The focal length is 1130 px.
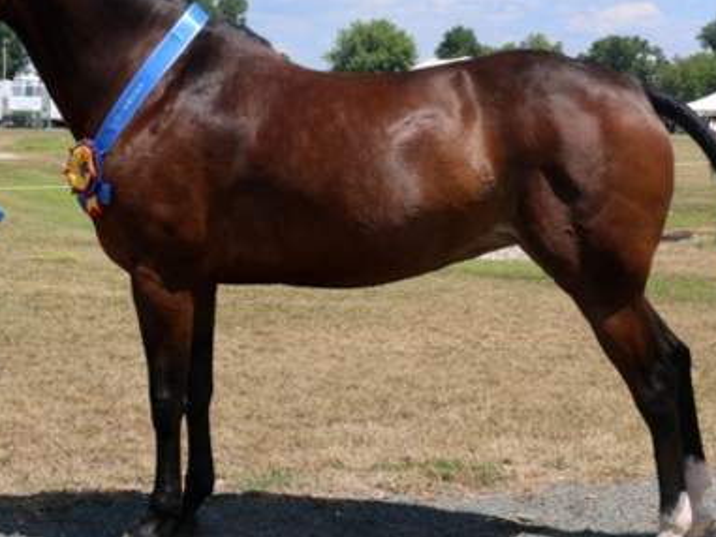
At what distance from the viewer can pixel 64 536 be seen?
16.5 ft

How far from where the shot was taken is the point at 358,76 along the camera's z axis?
5.02 metres

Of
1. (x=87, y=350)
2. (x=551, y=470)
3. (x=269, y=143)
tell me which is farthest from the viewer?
(x=87, y=350)

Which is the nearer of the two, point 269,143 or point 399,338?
point 269,143

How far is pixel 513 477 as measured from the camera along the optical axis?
6.18 m

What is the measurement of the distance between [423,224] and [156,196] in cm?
111

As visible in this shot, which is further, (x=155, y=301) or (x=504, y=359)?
(x=504, y=359)

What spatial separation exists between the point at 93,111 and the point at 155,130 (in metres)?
0.34

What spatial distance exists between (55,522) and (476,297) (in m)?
7.88

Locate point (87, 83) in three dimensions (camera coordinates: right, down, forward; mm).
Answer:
(-1178, -807, 4816)

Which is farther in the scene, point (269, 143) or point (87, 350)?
point (87, 350)

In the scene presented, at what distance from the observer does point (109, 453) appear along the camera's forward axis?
251 inches

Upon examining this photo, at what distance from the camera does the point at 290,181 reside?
467 cm

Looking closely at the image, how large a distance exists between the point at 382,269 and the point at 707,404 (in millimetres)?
3871

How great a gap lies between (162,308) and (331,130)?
3.39 ft

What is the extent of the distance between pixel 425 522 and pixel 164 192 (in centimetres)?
201

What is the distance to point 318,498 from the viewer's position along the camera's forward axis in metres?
5.73

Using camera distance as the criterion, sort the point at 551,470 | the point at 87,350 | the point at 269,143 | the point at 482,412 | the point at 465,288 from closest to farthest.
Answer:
the point at 269,143 < the point at 551,470 < the point at 482,412 < the point at 87,350 < the point at 465,288

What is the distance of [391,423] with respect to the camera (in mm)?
7213

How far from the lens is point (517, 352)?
9.59 m

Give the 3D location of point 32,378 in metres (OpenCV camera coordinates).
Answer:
(-2.36, 0.80, 8.07)

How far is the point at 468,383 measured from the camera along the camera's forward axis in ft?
27.5

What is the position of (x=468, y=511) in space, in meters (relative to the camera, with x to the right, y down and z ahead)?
(0.53, 1.17, 5.60)
